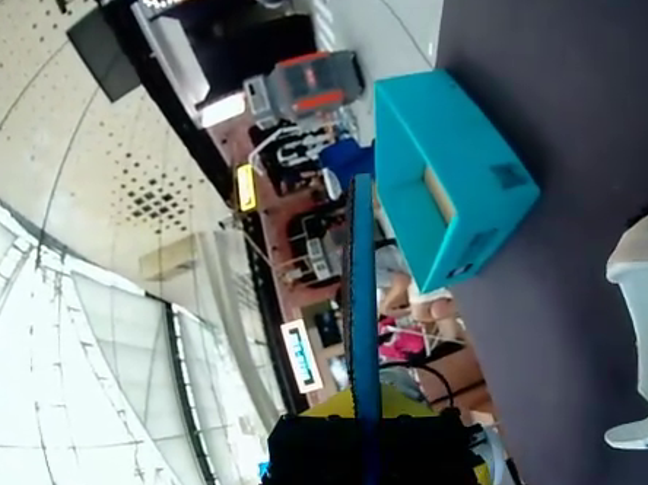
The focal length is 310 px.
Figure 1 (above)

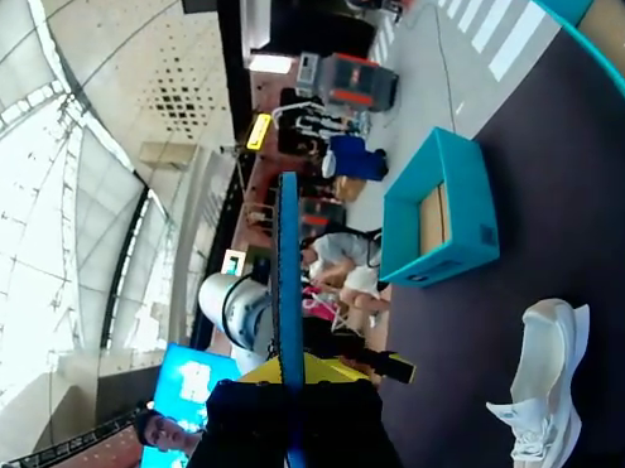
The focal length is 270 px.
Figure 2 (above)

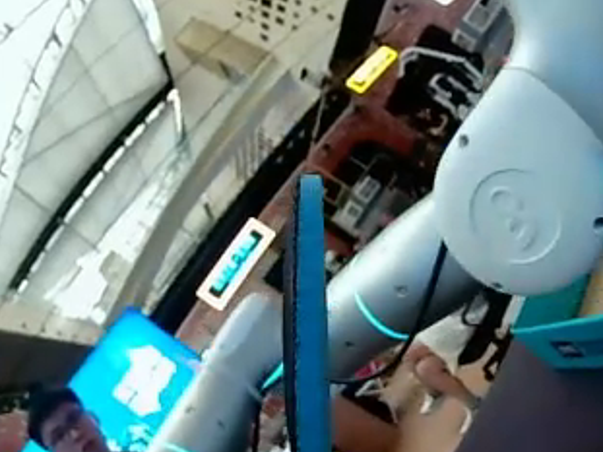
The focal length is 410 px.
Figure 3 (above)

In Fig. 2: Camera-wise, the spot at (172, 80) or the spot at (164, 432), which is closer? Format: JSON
{"result": "spot at (164, 432)"}
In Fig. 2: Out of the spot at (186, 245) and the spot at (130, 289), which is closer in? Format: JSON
{"result": "spot at (130, 289)"}
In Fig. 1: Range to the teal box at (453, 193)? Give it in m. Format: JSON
{"result_m": 0.35}
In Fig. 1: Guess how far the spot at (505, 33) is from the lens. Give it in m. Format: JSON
{"result_m": 0.28}
